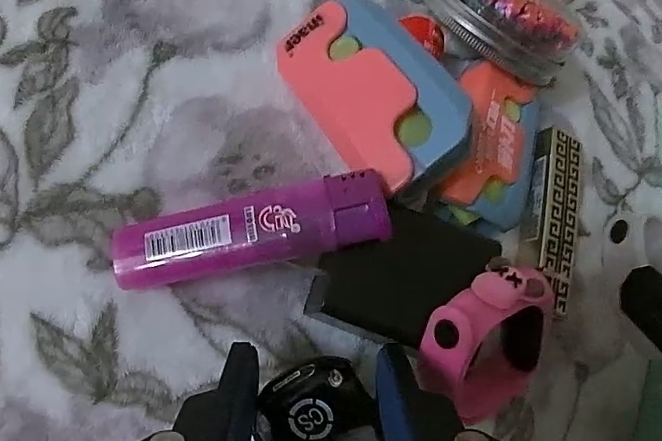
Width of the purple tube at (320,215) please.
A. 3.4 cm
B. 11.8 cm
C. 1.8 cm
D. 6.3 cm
C

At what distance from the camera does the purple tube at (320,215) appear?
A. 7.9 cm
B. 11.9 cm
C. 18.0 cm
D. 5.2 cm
B

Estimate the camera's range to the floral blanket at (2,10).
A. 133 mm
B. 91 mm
A

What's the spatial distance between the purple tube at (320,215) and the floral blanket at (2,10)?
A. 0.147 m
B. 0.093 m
A

